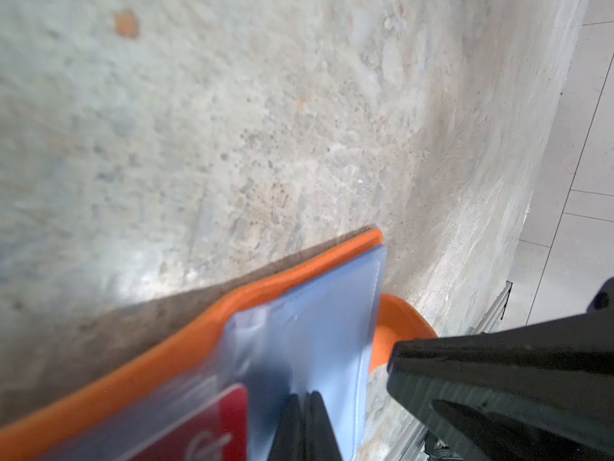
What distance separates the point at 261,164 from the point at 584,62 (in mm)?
669

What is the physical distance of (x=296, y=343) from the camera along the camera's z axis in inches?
3.53

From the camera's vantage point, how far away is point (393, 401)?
19.7 cm

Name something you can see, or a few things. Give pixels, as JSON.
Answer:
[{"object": "red card", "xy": [184, 449]}]

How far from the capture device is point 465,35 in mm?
142

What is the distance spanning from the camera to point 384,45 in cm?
9.5

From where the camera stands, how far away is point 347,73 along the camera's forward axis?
0.085 metres

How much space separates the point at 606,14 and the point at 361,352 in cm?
66.3

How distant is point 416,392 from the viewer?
0.344 feet

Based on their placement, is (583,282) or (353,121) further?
(583,282)

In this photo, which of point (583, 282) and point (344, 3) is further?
point (583, 282)

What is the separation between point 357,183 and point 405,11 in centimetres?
5.4

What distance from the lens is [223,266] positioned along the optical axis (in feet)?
0.224

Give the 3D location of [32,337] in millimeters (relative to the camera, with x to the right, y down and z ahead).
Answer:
(-41, 15, 45)

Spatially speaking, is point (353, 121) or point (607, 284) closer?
point (353, 121)

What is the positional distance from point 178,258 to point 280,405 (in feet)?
0.181

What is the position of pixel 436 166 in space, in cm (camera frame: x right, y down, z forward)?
(6.5, -3.0, 15.5)

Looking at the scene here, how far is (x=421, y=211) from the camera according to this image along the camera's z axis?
154 millimetres
